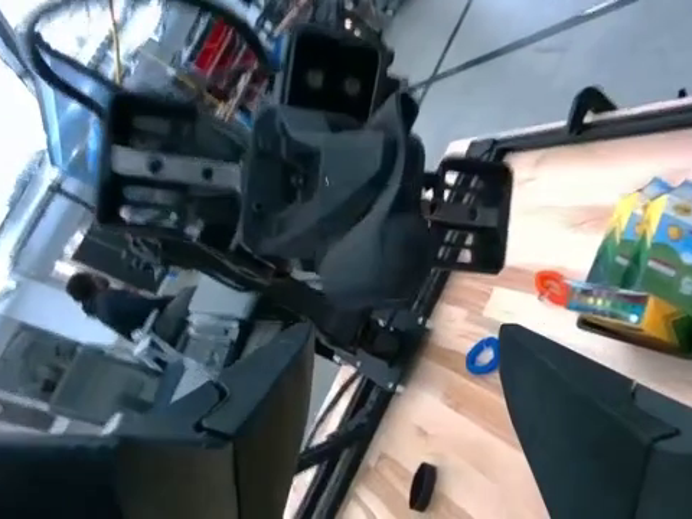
**Question:** Need the camera-distance difference: pixel (x=525, y=206) minus pixel (x=257, y=384). Measure in centimetres. Digits only.
**Answer:** 59.0

**Question:** Need the camera-distance difference: pixel (x=72, y=385) minus pixel (x=131, y=227). Measure in centimetres. Digits only.
**Answer:** 287.9

**Question:** Need the camera-distance difference: pixel (x=440, y=55) minus pixel (x=449, y=477). Measure in centimetres. Digits only.
**Answer:** 283.7

**Question:** If I'm looking through this camera, how far away is pixel (x=421, y=486)? Measure in centimetres. Digits only.
**Answer:** 56.6

